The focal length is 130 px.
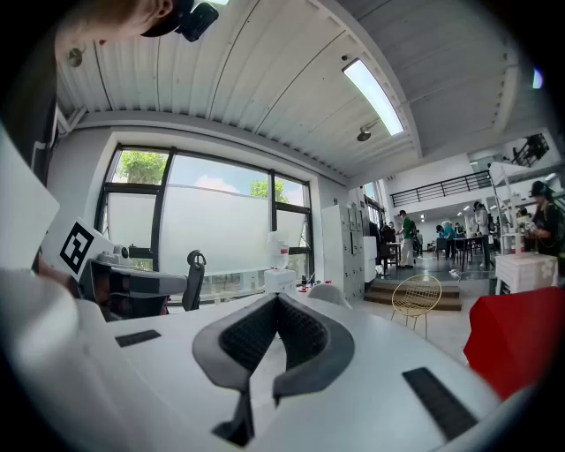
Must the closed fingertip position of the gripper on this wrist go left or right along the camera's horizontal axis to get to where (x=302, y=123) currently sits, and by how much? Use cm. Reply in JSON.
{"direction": "right", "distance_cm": 33.1}

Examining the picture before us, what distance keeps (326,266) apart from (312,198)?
141.3 cm

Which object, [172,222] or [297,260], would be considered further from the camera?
[297,260]

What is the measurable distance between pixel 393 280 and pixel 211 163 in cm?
433.4

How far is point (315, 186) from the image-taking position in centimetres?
272.3

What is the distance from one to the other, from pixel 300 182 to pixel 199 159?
2.000m

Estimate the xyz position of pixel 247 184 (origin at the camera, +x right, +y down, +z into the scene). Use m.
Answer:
(-0.553, -0.727, 2.170)

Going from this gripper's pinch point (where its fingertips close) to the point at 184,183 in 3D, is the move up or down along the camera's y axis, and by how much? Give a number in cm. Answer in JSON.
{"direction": "up", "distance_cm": 68.1}

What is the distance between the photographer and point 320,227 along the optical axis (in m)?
2.566

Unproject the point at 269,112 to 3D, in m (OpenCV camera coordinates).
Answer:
(-0.142, -1.541, 1.473)

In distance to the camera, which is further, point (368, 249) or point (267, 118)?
point (368, 249)

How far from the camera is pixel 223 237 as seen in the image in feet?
6.139

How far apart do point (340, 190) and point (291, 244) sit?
1923 mm

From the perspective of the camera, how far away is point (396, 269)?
3.103 m

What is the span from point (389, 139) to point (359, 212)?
1578mm

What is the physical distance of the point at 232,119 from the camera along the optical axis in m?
1.530

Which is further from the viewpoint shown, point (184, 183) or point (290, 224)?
point (290, 224)

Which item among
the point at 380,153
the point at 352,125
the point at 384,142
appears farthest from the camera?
the point at 380,153

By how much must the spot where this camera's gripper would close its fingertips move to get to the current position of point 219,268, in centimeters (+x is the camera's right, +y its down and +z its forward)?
(-87.2, 55.3, 168.1)

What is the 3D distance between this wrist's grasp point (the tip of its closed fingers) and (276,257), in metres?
1.490

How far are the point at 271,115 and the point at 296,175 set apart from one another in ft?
4.260

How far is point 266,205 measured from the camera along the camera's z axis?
2310mm

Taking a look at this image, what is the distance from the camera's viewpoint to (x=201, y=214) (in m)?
1.736

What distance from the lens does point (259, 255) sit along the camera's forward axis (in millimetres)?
2143

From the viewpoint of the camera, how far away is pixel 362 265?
2.452 meters

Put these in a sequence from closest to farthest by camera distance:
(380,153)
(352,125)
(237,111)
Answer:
(237,111) → (352,125) → (380,153)

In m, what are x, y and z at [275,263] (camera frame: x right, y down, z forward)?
(-0.053, 0.438, 1.562)
